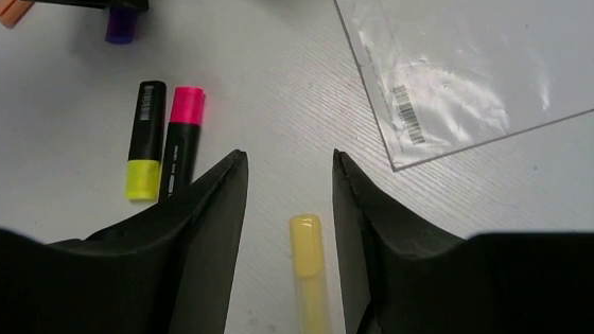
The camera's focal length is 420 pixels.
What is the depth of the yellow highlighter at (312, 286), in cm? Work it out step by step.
Physical span ≈ 2.0 cm
Endpoints: (297, 288), (324, 286)
Apparent span = sqrt((324 - 297)^2 + (288 - 286)^2) = 27 px
Depth = focal length * physical span / apparent span = 420 * 2.0 / 27 = 31.1 cm
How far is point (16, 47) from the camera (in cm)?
42.1
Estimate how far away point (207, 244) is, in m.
0.089
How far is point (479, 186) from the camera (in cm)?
31.8
